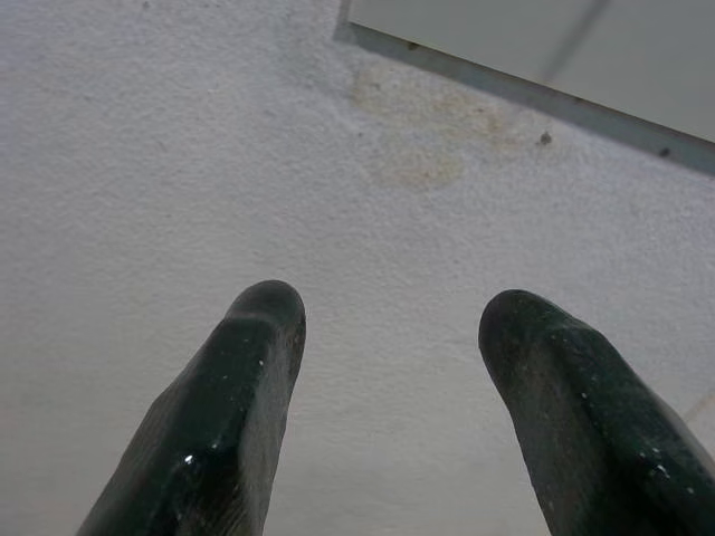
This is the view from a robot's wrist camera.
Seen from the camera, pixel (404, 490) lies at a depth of 307 mm.
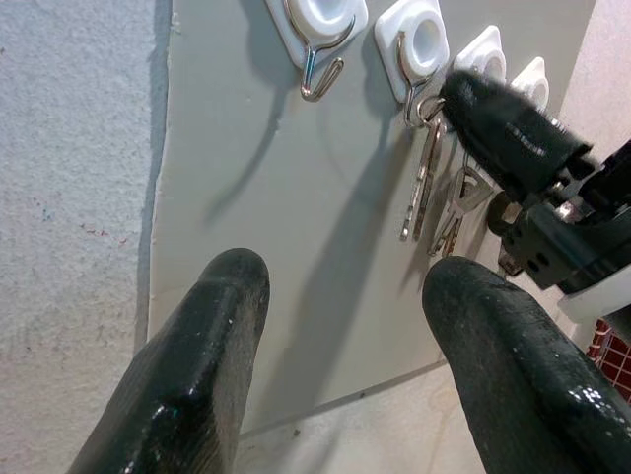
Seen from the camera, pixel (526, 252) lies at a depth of 169 mm.
